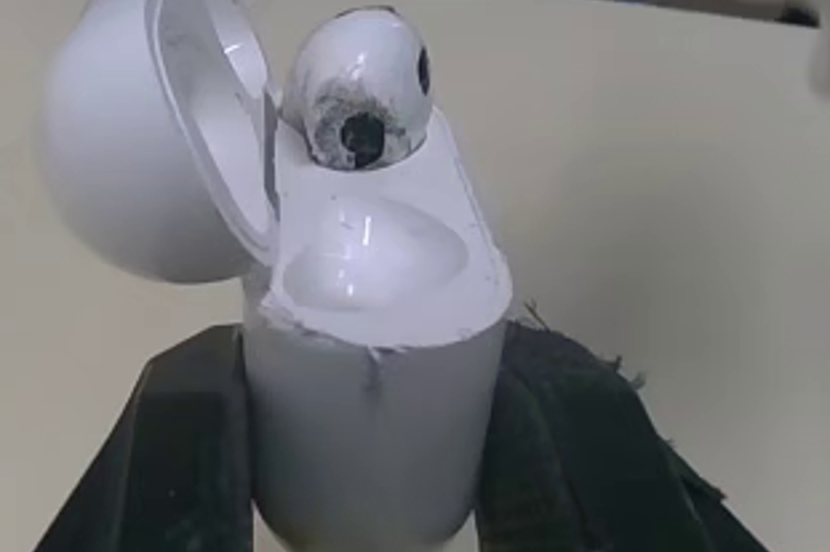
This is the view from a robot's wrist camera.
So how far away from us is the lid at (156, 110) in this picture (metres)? Estimated at 0.073 metres.
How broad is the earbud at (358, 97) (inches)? About 0.5 inches across.
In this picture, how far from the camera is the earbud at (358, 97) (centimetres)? 8.4 centimetres from the camera.
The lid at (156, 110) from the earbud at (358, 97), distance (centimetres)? Close to 1.8 centimetres.
